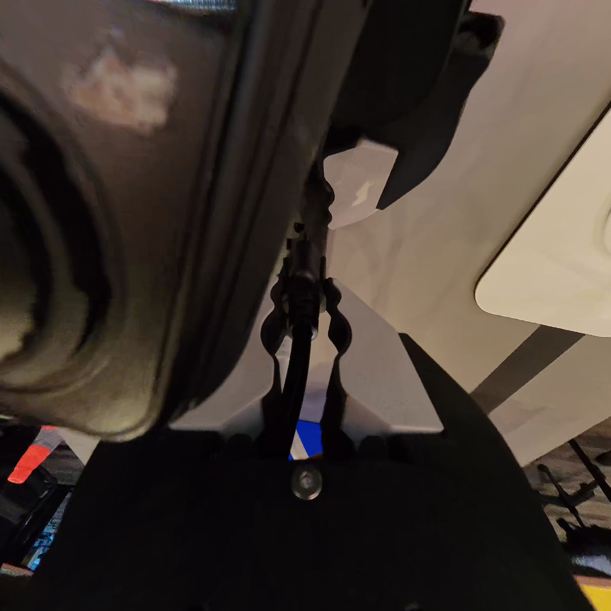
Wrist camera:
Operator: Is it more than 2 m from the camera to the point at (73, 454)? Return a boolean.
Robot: true
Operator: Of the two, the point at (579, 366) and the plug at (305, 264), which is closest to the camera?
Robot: the plug at (305, 264)
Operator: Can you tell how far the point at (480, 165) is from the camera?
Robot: 0.164 m
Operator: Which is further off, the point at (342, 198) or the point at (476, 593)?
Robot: the point at (342, 198)
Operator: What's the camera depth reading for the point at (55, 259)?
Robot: 0.030 m
